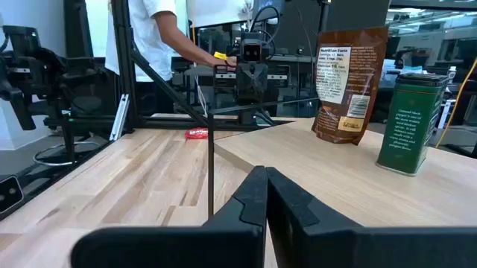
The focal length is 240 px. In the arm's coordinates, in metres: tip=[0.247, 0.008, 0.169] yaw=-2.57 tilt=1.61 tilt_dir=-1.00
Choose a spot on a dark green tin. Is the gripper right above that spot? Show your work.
Dark green tin: at (411, 123)
Where the gripper would land: below the image
Offset right in the image ≈ 0.149 m
Offset up in the image ≈ 0.121 m
Image right, in the arm's axes = (cos(yaw), sin(yaw)) = (cos(-2.57), sin(-2.57)) = (-0.841, -0.541)
Image up, in the arm's axes = (-sin(yaw), cos(yaw)) = (0.541, -0.841)
Move = offset right * image right + offset up * image up = 0.149 * (-0.841, -0.541) + 0.121 * (0.541, -0.841) = (-0.060, -0.182) m
Goal = tip + move = (0.247, 0.008) + (-0.060, -0.182) = (0.187, -0.174) m
Length of the move = sqrt((-0.060)^2 + (-0.182)^2) = 0.192 m
Lined up (within 0.02 m)? 0.192 >= 0.02, so no
